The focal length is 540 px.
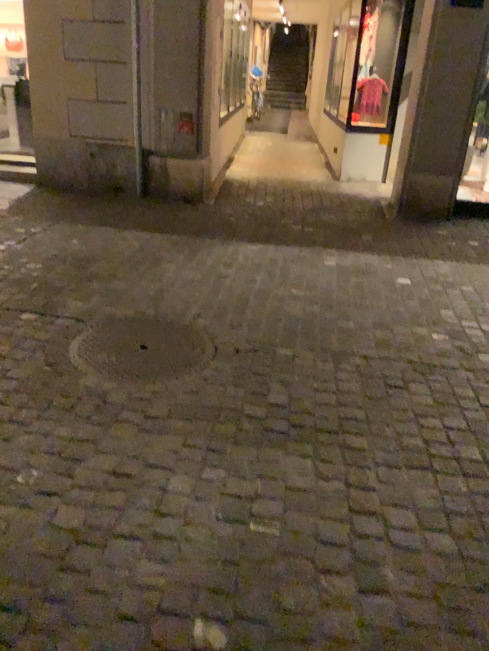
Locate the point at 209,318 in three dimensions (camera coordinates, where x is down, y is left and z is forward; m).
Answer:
(0.00, 0.20, 3.14)

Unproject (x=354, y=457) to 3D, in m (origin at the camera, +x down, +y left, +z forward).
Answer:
(0.52, -0.42, 2.02)

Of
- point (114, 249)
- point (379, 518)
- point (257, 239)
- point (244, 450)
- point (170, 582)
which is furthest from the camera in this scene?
point (257, 239)

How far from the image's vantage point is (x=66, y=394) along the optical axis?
7.47 ft

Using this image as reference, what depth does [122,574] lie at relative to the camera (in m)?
1.46

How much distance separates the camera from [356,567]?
155 cm

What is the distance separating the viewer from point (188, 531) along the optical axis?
1.62 meters

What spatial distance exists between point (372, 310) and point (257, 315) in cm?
74

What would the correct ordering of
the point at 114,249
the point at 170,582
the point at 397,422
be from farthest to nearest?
the point at 114,249
the point at 397,422
the point at 170,582

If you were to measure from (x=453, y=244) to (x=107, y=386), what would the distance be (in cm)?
360

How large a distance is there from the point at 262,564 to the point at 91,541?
49 cm

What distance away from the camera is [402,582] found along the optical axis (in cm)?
151

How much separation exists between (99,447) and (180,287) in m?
1.73

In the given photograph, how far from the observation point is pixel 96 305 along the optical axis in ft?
10.5

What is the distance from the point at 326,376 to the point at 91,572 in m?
1.45

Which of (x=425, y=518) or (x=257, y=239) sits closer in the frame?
(x=425, y=518)

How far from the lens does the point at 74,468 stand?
6.04 feet

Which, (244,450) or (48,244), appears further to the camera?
(48,244)

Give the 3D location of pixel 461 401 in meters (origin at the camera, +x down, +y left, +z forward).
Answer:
(0.38, -1.00, 2.46)

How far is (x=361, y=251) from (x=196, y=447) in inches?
114

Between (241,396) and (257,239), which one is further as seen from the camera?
(257,239)

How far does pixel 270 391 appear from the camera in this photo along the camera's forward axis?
2.42 m

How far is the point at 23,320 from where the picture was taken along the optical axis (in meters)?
2.94
